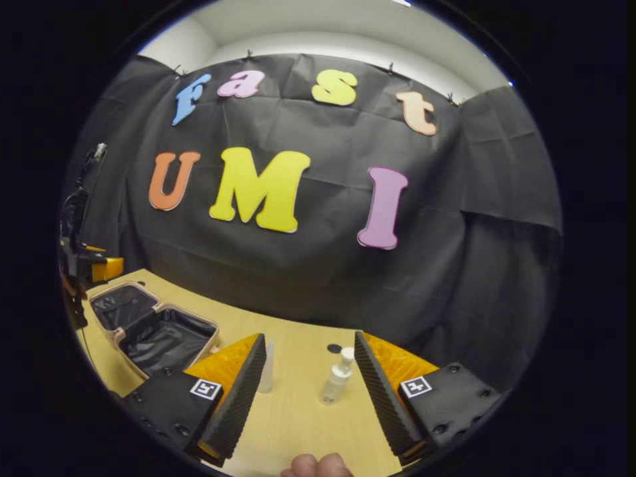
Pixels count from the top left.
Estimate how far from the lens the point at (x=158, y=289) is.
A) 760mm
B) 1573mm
A) 760mm
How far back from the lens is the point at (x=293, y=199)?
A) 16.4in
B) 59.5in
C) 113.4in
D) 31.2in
D) 31.2in
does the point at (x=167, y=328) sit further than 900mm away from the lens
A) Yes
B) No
B) No
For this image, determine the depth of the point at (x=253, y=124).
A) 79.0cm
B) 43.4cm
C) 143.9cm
A) 79.0cm
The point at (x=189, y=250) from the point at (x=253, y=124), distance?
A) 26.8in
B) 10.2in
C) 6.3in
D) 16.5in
A) 26.8in
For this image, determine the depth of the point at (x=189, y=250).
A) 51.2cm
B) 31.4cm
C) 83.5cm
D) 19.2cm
C) 83.5cm
